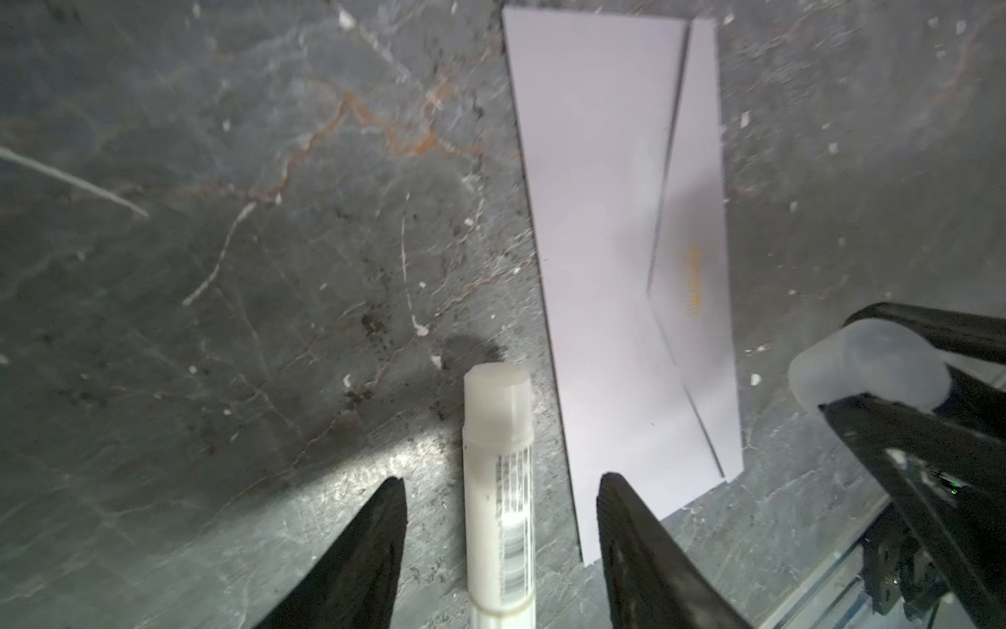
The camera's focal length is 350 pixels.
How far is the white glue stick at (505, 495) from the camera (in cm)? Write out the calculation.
Actual size ≈ 2.5 cm
Edges: (464, 496), (533, 495)
Size in the image = √((533 − 464)² + (496 − 495)²) = 69 px
Distance from the camera = focal length × actual size ÷ size in the image = 350 × 2.5 ÷ 69 = 12.7 cm
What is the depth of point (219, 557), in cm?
10.6
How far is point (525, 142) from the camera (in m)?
0.133
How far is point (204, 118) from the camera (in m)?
0.096
